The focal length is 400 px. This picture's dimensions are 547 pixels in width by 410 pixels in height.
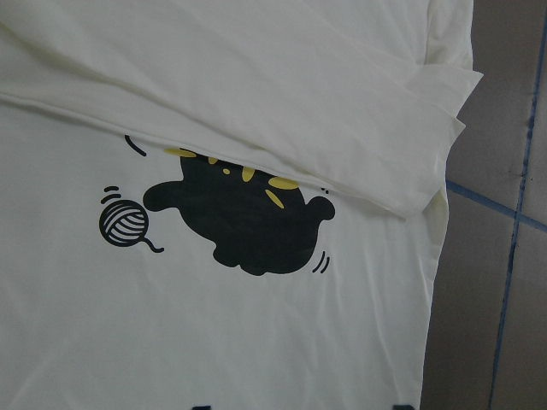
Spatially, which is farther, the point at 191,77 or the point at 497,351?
the point at 497,351

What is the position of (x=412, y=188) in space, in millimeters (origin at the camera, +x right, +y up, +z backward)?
(137, 19, -392)

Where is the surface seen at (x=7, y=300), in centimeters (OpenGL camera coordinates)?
(-15.7, -5.5, -23.3)

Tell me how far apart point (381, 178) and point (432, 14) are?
201 millimetres

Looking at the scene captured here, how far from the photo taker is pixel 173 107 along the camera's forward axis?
282mm

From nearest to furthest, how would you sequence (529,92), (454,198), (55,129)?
(55,129)
(454,198)
(529,92)

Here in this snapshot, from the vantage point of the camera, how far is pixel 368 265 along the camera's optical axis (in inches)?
15.03

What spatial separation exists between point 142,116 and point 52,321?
143 mm

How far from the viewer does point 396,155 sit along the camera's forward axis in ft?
1.255

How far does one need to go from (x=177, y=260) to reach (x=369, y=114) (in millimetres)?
224

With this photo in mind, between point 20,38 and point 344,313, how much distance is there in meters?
0.320

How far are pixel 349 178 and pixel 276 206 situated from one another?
77 millimetres

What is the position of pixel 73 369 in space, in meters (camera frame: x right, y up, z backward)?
(-0.127, -0.103, -0.250)

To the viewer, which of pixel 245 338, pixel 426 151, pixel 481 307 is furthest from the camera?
pixel 481 307

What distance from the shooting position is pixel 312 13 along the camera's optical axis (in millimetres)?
345

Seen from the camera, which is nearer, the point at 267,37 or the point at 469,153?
the point at 267,37

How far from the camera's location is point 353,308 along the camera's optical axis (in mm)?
371

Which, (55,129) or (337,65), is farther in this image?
(337,65)

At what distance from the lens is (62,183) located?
0.247 m

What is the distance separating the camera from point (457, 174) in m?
0.457

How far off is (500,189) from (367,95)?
0.249m

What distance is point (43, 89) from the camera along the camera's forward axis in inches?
9.42

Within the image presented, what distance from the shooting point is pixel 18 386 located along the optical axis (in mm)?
235
